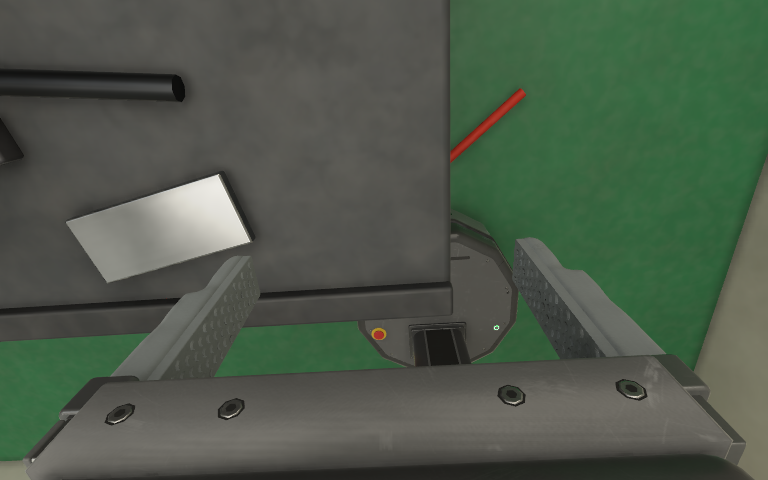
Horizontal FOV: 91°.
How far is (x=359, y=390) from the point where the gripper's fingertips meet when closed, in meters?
0.095

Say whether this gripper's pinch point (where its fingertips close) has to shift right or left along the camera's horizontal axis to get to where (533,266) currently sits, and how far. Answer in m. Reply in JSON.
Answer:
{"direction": "right", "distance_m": 0.055}

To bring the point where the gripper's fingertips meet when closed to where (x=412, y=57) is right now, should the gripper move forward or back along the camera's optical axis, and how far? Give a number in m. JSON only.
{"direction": "forward", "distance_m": 0.180}

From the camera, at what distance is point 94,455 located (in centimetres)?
6.2

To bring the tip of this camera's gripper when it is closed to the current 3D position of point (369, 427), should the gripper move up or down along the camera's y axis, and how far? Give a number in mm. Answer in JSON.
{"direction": "down", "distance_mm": 19}

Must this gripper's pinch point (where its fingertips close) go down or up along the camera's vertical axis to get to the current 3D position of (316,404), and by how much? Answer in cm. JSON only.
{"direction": "down", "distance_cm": 1.8}

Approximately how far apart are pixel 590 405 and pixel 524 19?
126.1 cm

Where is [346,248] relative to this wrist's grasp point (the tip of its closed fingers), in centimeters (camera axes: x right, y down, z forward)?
(-4.2, -0.2, 25.9)

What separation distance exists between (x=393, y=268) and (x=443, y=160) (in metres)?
0.133

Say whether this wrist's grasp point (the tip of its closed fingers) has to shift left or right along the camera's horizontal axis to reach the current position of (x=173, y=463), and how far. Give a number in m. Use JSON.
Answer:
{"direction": "left", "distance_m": 0.033}

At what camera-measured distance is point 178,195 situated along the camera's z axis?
15.04 inches

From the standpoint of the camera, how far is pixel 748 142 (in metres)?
1.214

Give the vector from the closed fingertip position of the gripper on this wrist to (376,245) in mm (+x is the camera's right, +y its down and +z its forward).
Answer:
(-8, -6, 257)

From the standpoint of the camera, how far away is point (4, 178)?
391 millimetres

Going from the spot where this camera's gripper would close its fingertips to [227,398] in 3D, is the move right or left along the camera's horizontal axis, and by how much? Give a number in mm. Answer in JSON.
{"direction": "left", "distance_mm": 29}

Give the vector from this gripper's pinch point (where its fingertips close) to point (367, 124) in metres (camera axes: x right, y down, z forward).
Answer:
(-0.016, -0.124, 0.204)

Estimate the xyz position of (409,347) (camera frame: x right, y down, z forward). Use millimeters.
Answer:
(83, 350, 1230)

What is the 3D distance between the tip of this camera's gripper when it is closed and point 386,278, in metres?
0.276

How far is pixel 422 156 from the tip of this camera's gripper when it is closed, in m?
0.240

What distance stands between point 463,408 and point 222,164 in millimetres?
380
